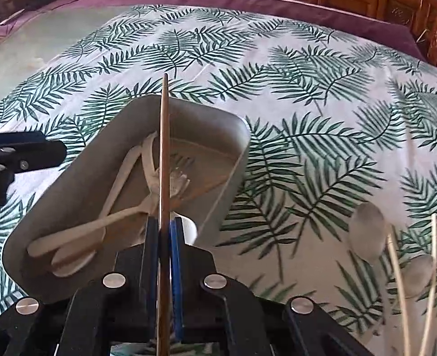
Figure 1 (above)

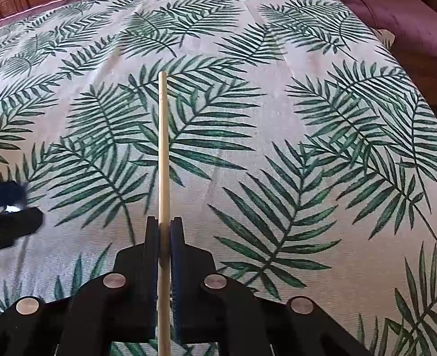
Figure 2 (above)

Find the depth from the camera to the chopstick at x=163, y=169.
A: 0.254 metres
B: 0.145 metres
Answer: B
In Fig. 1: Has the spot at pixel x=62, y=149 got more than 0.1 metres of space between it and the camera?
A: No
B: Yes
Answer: B
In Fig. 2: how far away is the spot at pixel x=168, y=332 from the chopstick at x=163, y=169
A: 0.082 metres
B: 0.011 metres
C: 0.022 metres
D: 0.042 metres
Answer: A
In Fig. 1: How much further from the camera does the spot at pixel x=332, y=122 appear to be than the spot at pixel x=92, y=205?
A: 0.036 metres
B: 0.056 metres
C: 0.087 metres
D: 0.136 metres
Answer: C
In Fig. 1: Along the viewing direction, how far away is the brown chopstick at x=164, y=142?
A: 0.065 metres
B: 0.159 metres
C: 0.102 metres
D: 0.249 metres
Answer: B
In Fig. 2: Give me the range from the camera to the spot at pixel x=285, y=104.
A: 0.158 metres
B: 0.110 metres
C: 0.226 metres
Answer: C
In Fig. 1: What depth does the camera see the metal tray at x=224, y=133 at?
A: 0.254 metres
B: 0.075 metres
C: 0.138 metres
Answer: A
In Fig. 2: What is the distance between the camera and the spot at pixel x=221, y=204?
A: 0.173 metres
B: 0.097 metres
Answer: A
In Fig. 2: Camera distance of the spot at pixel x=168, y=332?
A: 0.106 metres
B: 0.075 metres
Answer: A
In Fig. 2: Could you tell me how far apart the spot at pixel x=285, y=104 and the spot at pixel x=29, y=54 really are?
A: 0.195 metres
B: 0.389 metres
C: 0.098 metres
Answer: B
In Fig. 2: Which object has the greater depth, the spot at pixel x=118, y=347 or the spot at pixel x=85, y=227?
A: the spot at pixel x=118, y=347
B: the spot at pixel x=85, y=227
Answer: B
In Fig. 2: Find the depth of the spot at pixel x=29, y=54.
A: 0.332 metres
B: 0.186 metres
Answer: A
